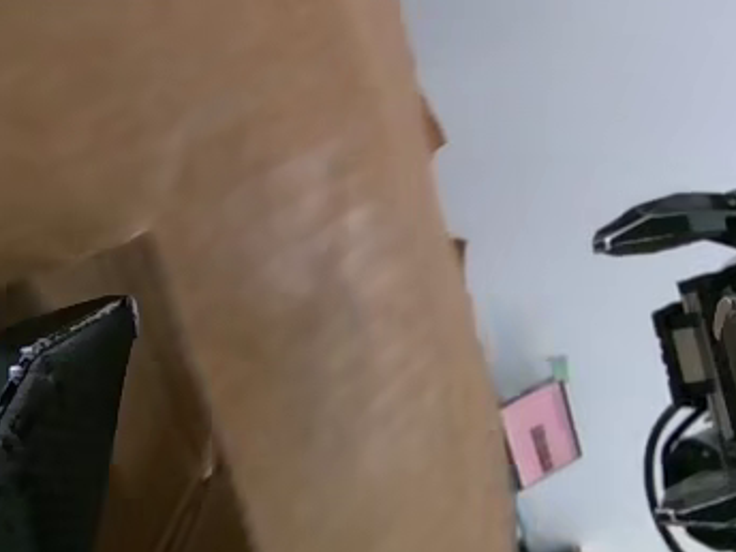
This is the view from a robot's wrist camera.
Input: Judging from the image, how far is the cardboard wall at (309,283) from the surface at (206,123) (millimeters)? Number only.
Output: 21
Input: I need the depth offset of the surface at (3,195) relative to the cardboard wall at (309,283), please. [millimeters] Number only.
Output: -21
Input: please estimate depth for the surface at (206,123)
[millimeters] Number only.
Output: 87
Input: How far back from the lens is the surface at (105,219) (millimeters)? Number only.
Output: 78
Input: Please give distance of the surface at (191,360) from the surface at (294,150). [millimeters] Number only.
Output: 27
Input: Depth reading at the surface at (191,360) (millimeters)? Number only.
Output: 80
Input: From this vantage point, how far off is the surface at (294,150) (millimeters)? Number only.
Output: 94
